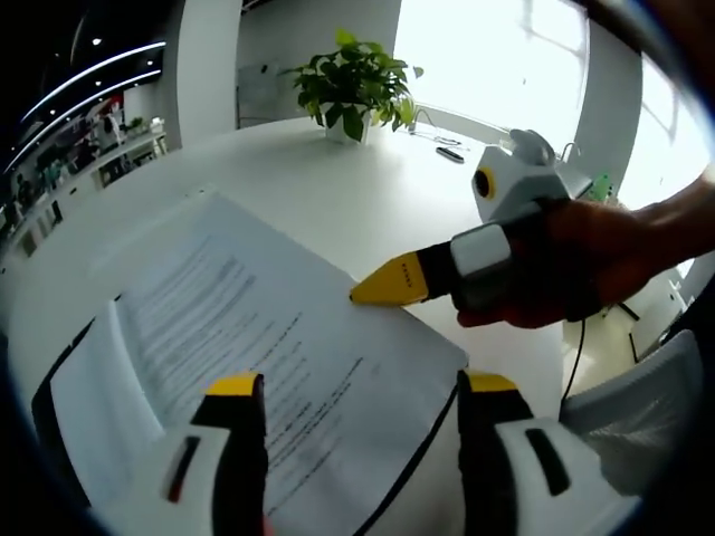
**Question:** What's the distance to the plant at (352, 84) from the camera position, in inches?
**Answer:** 18.8 in

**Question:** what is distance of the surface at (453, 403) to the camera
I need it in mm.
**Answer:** 146 mm

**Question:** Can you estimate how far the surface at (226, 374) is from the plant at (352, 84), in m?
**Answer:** 0.658 m

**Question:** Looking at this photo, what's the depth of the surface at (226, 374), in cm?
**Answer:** 13.4 cm

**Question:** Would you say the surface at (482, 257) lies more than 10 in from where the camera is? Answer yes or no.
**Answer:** No

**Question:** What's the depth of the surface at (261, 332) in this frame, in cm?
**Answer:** 16.6 cm

